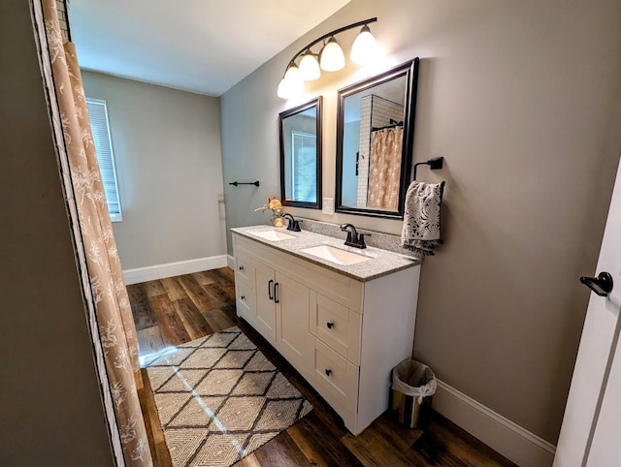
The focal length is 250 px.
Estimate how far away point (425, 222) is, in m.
1.28
